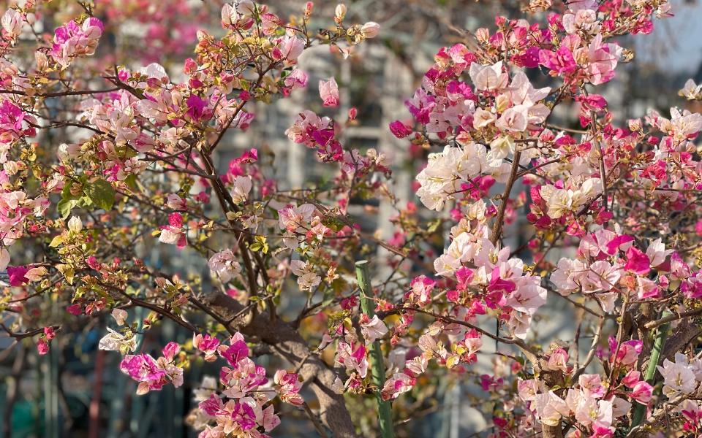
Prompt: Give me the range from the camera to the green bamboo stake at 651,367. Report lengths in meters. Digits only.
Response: 1.144

